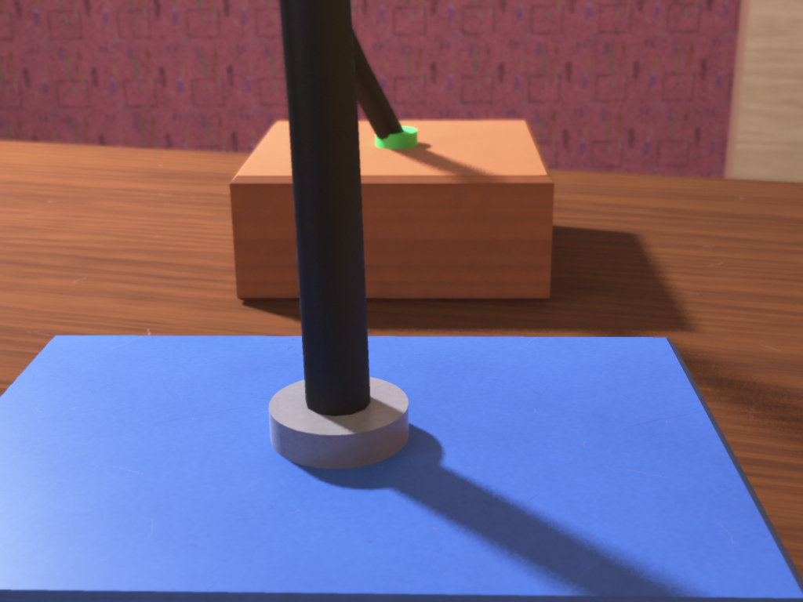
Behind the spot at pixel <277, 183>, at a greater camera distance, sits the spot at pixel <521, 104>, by two hundred eighty-one centimetres.
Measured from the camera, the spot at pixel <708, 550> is twelve centimetres away.
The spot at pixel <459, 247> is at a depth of thirty-three centimetres.
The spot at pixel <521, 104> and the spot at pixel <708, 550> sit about three hundred nine centimetres from each other.
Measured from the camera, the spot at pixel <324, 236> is fourteen centimetres away.
